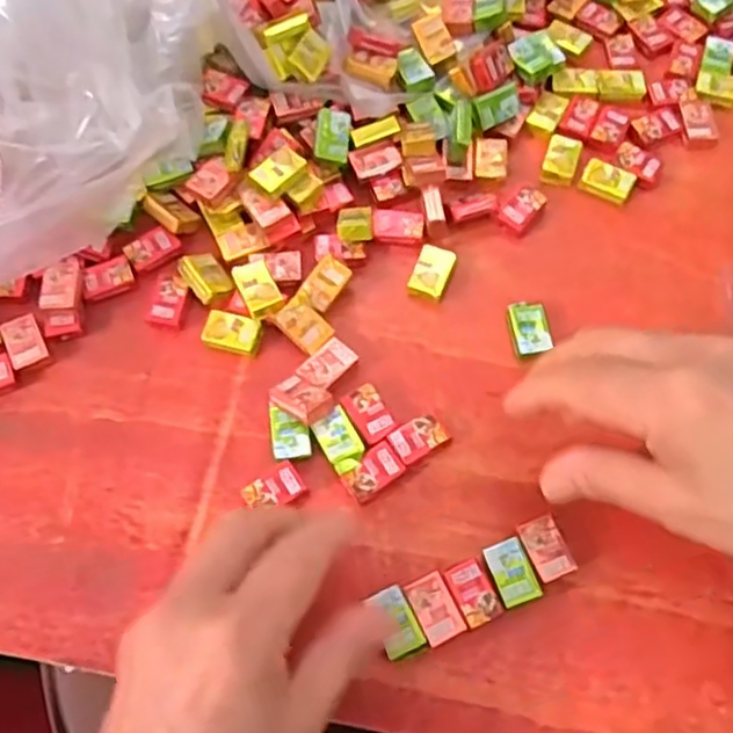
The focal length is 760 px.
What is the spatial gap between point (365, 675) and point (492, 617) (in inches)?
2.19

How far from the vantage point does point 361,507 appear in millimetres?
332

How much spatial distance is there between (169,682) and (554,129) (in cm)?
32.9

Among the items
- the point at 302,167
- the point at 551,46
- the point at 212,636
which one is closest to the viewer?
the point at 212,636

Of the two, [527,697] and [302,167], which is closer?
[527,697]

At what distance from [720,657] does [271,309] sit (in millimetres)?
243

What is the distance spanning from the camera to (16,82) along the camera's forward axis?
0.303 meters

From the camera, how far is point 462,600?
31.0cm

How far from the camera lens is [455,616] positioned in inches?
12.11

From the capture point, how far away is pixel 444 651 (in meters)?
0.306

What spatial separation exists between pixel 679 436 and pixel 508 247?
16.9cm

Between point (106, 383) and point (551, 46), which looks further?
point (551, 46)

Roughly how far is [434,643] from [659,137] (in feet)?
0.930

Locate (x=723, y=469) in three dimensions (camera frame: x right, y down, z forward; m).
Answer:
(0.113, 0.032, 0.240)

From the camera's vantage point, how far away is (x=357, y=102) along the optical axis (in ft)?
1.280

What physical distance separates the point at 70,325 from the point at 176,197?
0.279ft

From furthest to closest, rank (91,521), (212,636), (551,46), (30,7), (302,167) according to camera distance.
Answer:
1. (551,46)
2. (302,167)
3. (91,521)
4. (30,7)
5. (212,636)

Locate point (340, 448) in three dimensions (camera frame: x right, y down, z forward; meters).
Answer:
(-0.011, 0.036, 0.332)

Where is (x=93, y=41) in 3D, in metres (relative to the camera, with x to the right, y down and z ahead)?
(-0.108, -0.129, 0.300)

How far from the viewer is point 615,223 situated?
0.389 meters

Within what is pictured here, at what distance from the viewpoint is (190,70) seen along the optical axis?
15.01 inches

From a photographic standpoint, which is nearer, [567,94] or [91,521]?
[91,521]

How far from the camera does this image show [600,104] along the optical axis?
0.414 m
